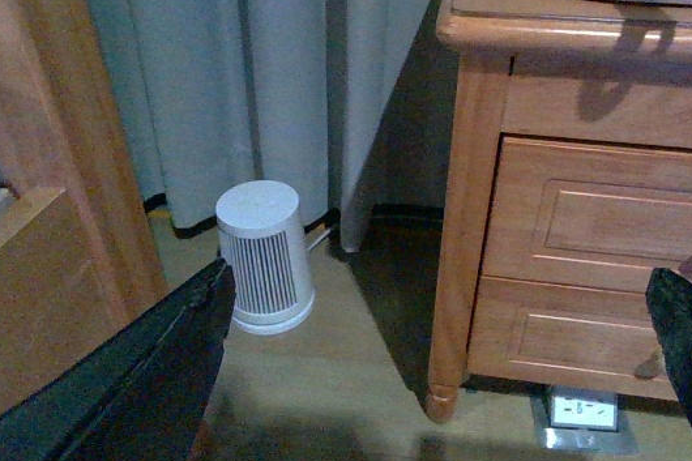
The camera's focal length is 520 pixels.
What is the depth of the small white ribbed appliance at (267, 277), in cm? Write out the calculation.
Actual span ≈ 22.4 cm
Edge pixels: (252, 181), (277, 332)
Span in the image = √((277 − 252)² + (332 − 181)²) = 153 px
Depth = focal length × actual span ÷ span in the image = 520 × 22.4 ÷ 153 = 76.1 cm
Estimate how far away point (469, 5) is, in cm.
36.4
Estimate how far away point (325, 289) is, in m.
0.835
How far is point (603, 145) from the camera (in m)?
0.387
